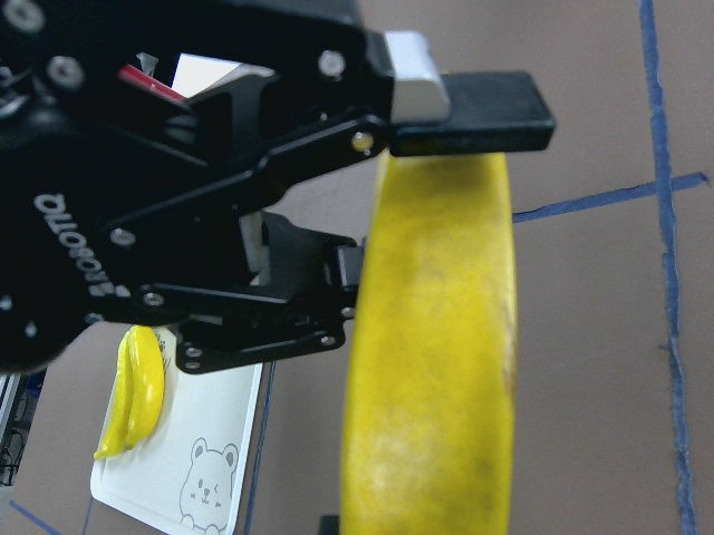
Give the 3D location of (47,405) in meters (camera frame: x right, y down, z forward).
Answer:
(-0.632, 0.285, 1.046)

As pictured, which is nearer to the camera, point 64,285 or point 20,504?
point 64,285

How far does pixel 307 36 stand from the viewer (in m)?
0.106

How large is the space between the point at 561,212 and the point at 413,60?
0.310 m

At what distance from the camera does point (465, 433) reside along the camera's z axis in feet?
0.377

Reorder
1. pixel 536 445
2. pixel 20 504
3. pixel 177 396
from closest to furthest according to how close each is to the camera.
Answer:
pixel 536 445 < pixel 177 396 < pixel 20 504

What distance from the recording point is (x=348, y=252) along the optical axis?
0.649 feet

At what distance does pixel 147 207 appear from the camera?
0.439 feet

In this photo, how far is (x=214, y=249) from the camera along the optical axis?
150 mm

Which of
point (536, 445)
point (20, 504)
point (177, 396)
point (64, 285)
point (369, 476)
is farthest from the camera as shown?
point (20, 504)

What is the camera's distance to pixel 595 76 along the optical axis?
40.7cm

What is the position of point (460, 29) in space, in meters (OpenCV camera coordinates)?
(0.106, -0.243, 0.529)

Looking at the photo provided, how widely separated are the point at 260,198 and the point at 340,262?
66 millimetres

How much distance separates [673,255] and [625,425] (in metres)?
0.113

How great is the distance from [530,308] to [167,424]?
524mm

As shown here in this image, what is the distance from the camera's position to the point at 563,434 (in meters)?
0.347

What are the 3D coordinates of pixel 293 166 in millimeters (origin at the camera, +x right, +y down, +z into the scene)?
(-16, -25, 128)

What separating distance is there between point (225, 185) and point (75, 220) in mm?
41

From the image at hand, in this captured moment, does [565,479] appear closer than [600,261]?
Yes

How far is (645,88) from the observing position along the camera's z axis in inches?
14.82

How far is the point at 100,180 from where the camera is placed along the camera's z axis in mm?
125

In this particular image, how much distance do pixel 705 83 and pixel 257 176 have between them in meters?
0.358

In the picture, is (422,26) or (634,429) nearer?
(634,429)
